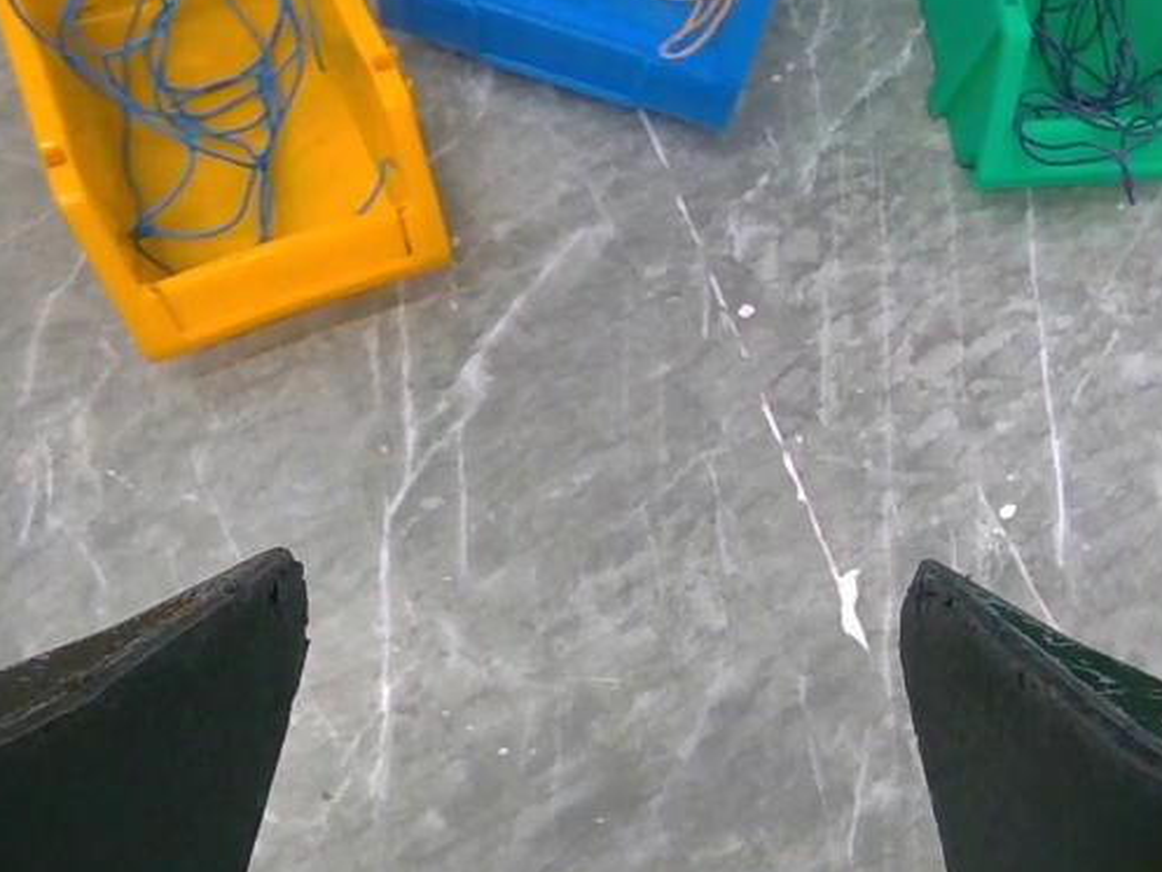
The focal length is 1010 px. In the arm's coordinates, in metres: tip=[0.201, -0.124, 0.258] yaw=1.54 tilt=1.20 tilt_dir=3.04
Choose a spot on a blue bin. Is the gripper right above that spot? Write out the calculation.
Blue bin: at (534, 10)
Going straight down, the gripper lands at: (510, 694)
Offset right in the image ≈ -0.008 m (measured parallel to the ground, though from here the point appears right of the landing spot)
Offset up in the image ≈ 0.262 m
Image right, in the arm's axes = (cos(yaw), sin(yaw)) = (cos(1.54), sin(1.54)) = (0.031, 1.000)
Image up, in the arm's axes = (-sin(yaw), cos(yaw)) = (-1.000, 0.031)
Move = offset right × image right + offset up × image up = -0.008 × (0.031, 1.000) + 0.262 × (-1.000, 0.031) = (-0.262, 0.000) m
Goal = tip + move = (0.201, -0.124) + (-0.262, 0.000) = (-0.061, -0.124) m
Length of the move = √((-0.262)² + 0.000²) = 0.262 m
Lined up (within 0.02 m)? 0.262 ≥ 0.02, so no
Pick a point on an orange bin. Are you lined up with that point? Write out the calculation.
Orange bin: at (223, 284)
Going straight down, the gripper lands at: (510, 694)
Offset right in the image ≈ -0.113 m
Offset up in the image ≈ 0.140 m
Image right, in the arm's axes = (cos(yaw), sin(yaw)) = (cos(1.54), sin(1.54)) = (0.031, 1.000)
Image up, in the arm's axes = (-sin(yaw), cos(yaw)) = (-1.000, 0.031)
Move = offset right × image right + offset up × image up = -0.113 × (0.031, 1.000) + 0.140 × (-1.000, 0.031) = (-0.144, -0.109) m
Goal = tip + move = (0.201, -0.124) + (-0.144, -0.109) = (0.057, -0.233) m
Length of the move = √((-0.144)² + (-0.109)²) = 0.181 m
Lined up (within 0.02 m)? 0.181 ≥ 0.02, so no
